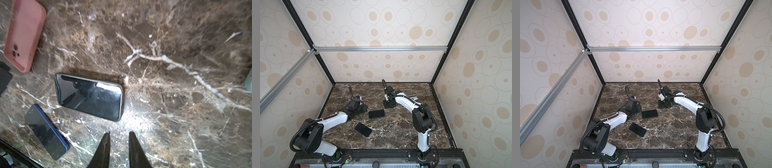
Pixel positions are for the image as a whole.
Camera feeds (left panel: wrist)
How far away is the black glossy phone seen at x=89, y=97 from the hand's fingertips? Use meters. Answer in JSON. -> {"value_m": 0.113}
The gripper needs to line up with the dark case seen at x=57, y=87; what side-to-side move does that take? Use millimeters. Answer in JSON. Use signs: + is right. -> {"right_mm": -133}
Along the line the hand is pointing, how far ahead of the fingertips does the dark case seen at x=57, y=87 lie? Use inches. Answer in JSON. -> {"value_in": 4.7}
